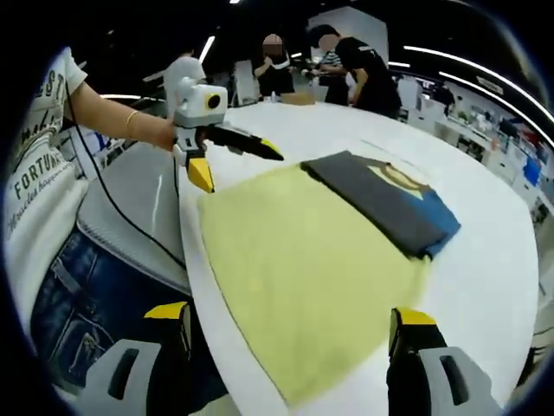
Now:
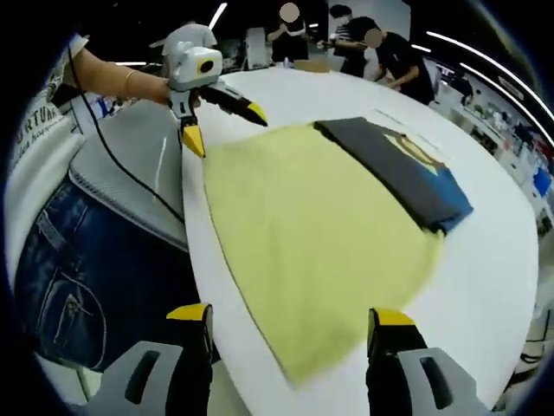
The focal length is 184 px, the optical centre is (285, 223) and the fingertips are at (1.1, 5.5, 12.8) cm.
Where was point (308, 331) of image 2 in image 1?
[303, 361]
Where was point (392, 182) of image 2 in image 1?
[376, 215]
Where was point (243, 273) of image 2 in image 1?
[242, 314]
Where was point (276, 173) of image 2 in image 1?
[266, 219]
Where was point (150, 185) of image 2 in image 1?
[150, 233]
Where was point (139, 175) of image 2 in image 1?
[140, 223]
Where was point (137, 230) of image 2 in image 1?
[143, 277]
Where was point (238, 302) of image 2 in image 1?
[240, 340]
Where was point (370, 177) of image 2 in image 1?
[355, 212]
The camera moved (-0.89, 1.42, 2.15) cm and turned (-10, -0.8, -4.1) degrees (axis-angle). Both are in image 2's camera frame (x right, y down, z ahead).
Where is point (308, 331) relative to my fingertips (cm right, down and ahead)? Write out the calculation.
Same point in image 1: (303, 361)
Lens distortion: too large to triangulate
Depth by eye ~ 13.4 cm
Right of the camera ~ 1.9 cm
Down from the camera ~ 9.0 cm
From the fingertips = (right, down, depth) - fingertips = (1.9, 9.0, 13.4) - (1.1, 5.5, 12.8) = (0.8, 3.5, 0.6) cm
Would the fingertips close on that exact spot? no
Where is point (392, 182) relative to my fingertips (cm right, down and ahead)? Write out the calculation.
Same point in image 1: (376, 215)
Lens distortion: too large to triangulate
Depth by eye ~ 23.4 cm
Right of the camera ~ 15.7 cm
Down from the camera ~ -6.0 cm
From the fingertips = (right, down, depth) - fingertips = (15.7, -6.0, 23.4) - (1.1, 5.5, 12.8) = (14.6, -11.5, 10.6) cm
Would the fingertips close on that exact spot? no
